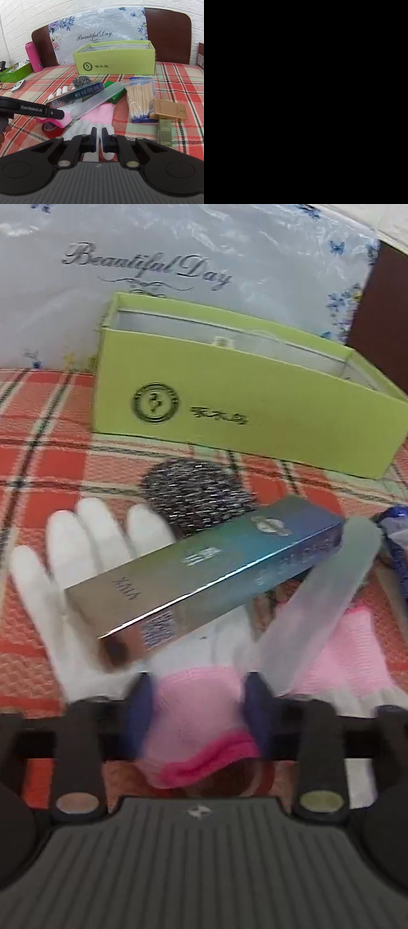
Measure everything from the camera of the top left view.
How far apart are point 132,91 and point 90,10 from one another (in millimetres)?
455

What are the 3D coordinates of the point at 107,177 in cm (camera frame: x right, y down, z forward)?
(0.3, 3.6, 4.7)

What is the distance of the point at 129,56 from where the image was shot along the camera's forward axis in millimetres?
339

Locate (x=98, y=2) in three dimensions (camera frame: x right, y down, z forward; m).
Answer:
(-0.011, -0.451, 0.385)

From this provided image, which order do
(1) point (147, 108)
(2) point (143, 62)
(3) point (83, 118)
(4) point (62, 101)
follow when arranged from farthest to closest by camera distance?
(2) point (143, 62)
(4) point (62, 101)
(3) point (83, 118)
(1) point (147, 108)

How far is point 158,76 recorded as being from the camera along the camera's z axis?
1.147 feet

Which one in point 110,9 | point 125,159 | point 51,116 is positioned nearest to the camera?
point 125,159

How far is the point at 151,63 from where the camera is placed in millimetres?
331

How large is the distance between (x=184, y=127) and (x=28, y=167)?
25.1 cm

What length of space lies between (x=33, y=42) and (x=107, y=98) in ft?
1.997

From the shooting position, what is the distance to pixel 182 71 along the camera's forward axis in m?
0.347

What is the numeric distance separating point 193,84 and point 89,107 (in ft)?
1.097

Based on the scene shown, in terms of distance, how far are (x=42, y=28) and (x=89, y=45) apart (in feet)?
1.046

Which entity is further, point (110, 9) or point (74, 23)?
point (74, 23)

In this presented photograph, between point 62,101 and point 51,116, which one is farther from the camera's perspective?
point 62,101

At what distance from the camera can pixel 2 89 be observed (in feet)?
1.695

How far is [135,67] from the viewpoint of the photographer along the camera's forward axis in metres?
0.357

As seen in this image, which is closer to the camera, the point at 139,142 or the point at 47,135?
the point at 139,142

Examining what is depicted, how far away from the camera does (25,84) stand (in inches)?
18.98

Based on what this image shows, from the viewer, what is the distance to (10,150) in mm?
189

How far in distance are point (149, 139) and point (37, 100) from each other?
1.136 ft

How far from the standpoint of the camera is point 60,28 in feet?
1.588

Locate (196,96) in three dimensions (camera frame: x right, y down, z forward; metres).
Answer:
(0.265, -0.014, 0.246)
